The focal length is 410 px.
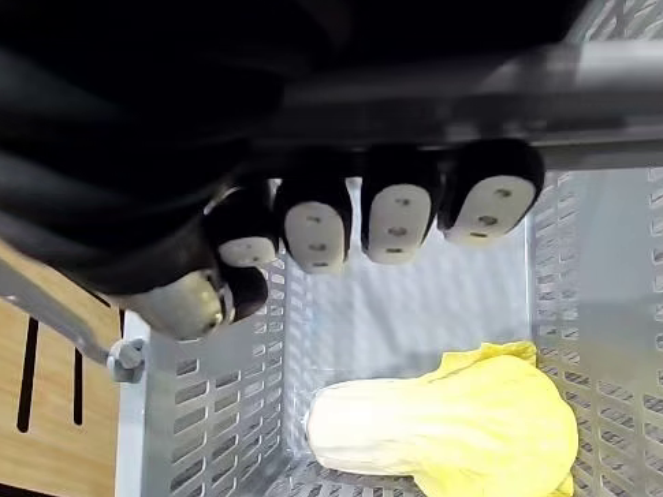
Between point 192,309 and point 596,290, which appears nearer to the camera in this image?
point 192,309

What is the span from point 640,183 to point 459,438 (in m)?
0.188

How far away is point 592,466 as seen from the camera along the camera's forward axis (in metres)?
0.248

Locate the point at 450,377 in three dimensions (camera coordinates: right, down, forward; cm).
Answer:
(8.8, 9.6, 30.5)

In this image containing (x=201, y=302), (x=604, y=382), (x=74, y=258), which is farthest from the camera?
(x=604, y=382)

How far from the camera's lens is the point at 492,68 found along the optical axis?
6.9 centimetres

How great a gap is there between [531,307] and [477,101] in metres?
0.315

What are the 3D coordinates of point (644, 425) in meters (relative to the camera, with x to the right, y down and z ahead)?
(0.159, 0.090, 0.209)

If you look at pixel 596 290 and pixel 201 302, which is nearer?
pixel 201 302

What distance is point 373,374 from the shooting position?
1.153ft

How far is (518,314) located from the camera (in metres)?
0.348

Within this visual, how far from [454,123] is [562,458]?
27.1cm

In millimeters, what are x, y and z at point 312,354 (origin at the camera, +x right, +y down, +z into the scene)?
(-17, 93, 358)

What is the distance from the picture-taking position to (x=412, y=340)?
0.355m

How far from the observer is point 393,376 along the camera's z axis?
34.9cm

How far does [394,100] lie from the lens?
7.2 centimetres

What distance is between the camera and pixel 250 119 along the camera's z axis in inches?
2.26

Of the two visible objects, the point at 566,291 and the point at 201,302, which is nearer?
the point at 201,302

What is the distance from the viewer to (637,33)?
0.208 metres

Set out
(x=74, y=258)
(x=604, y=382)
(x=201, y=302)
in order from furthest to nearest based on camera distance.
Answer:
(x=604, y=382)
(x=201, y=302)
(x=74, y=258)

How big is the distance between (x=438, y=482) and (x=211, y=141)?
295 millimetres

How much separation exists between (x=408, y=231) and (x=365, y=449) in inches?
9.95

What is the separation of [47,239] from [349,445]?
0.281 m
